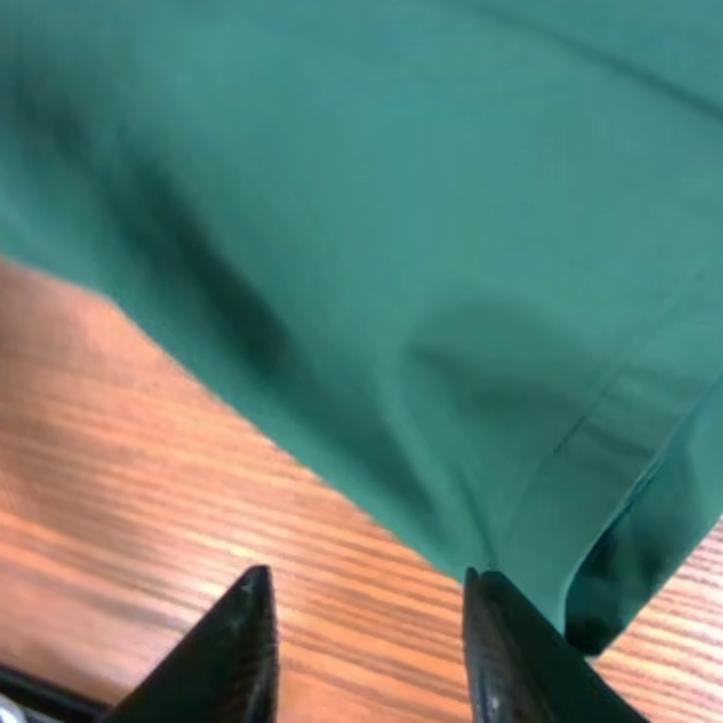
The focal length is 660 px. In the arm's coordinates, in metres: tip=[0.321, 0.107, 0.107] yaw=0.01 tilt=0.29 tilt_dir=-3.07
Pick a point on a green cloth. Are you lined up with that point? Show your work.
Green cloth: at (509, 229)
Where the gripper would land: (498, 313)
Offset right in the picture ≈ 0.001 m
Offset up in the picture ≈ 0.025 m
Picture right, in the arm's axes = (cos(yaw), sin(yaw)) = (cos(0.01), sin(0.01)) = (1.000, 0.010)
Picture up, in the arm's axes = (-sin(yaw), cos(yaw)) = (-0.010, 1.000)
Move = offset right × picture right + offset up × picture up = 0.001 × (1.000, 0.010) + 0.025 × (-0.010, 1.000) = (0.001, 0.025) m
Target = tip + move = (0.321, 0.107) + (0.001, 0.025) = (0.322, 0.132) m
Length of the move = √(0.001² + 0.025²) = 0.025 m
Lined up (within 0.02 m)? 0.025 ≥ 0.02, so no
